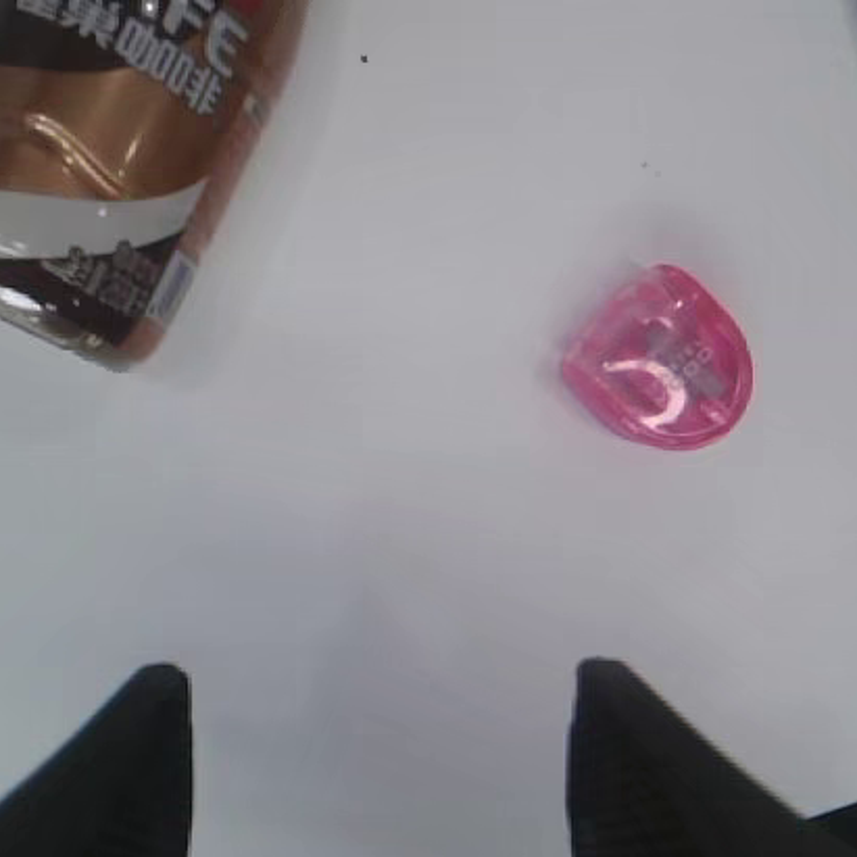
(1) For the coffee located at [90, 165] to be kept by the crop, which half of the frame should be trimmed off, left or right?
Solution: Right
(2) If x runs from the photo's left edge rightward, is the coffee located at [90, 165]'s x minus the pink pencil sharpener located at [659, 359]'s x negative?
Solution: Yes
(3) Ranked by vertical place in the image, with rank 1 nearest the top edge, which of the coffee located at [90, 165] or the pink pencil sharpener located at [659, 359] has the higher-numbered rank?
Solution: The pink pencil sharpener
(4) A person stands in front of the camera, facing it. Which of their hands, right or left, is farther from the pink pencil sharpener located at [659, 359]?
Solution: Right
